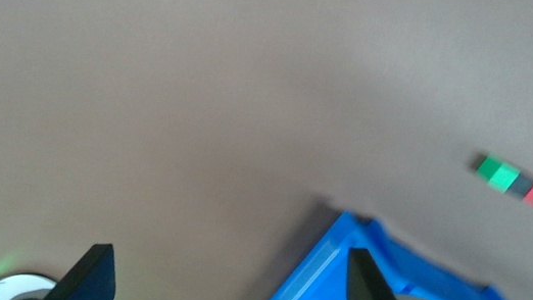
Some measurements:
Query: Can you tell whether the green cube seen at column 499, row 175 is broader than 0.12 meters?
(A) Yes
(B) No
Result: B
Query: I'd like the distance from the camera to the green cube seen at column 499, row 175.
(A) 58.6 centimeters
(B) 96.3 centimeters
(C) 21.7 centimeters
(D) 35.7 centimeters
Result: A
